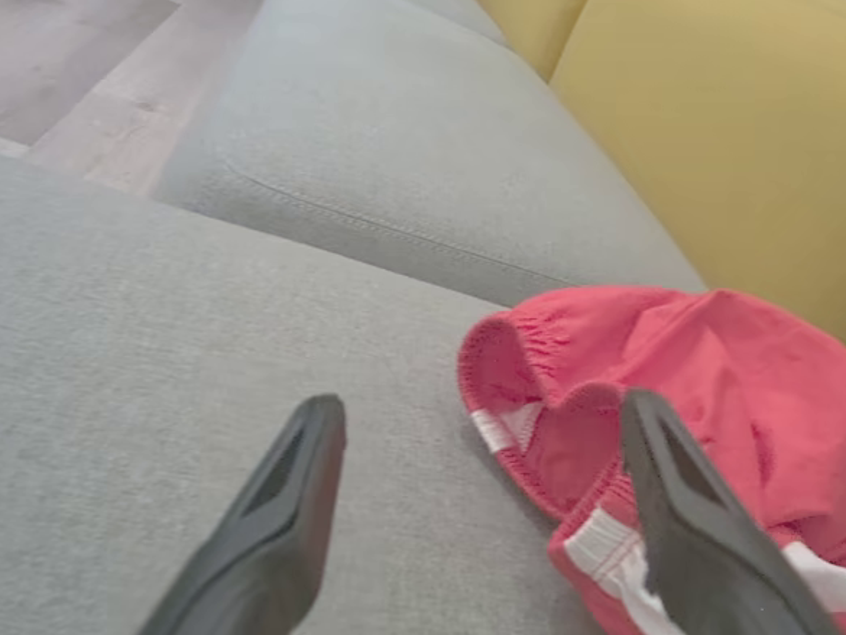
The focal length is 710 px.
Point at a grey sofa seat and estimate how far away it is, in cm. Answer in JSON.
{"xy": [383, 143], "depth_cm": 64.4}
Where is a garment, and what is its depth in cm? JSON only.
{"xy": [775, 399], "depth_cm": 29.7}
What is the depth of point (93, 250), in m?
0.324
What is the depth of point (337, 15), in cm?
102.2
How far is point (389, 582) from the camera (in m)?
0.231
